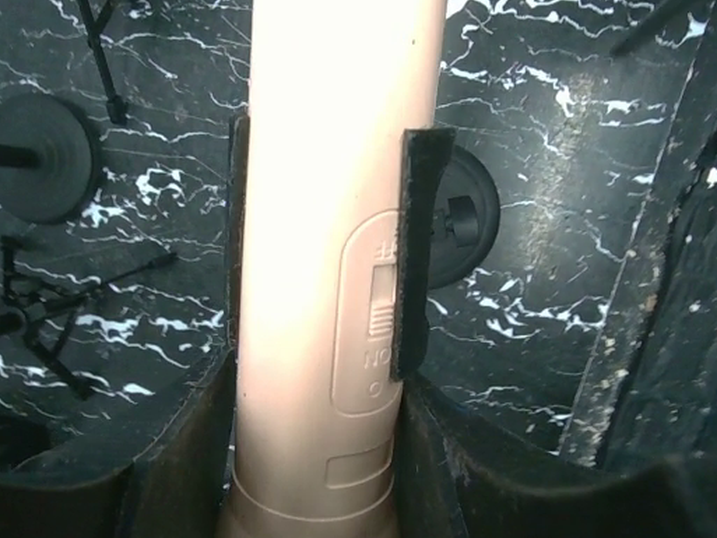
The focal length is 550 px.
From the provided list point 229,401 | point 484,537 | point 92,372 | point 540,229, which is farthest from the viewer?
point 92,372

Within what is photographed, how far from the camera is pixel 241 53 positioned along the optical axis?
434 mm

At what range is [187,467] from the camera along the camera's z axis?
9.3 cm

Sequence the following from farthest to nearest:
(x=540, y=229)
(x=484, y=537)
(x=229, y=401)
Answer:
(x=540, y=229) → (x=229, y=401) → (x=484, y=537)

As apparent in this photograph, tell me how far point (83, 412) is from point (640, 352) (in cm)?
48.4

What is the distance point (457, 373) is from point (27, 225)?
0.396 m

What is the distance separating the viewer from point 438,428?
91 mm

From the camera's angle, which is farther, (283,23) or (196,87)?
(196,87)

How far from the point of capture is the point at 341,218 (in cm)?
9.6

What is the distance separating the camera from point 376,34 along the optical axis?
3.60 inches

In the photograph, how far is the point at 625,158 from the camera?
42.3 cm

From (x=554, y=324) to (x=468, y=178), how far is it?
5.26 inches

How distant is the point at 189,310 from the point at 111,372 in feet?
0.321

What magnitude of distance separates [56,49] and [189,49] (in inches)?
4.62

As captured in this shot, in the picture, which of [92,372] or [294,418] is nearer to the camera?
[294,418]

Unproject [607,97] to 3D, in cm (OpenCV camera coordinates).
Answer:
(18.1, -12.5, 41.8)

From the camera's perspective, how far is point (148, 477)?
70 mm

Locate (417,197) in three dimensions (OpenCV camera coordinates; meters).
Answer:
(0.010, -0.013, 0.100)

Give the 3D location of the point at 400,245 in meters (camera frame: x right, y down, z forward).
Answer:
(0.007, -0.004, 0.101)

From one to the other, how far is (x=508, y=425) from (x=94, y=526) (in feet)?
1.447

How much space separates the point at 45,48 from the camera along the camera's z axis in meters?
0.445

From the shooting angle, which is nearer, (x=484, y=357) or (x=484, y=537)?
(x=484, y=537)

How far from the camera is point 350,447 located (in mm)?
106
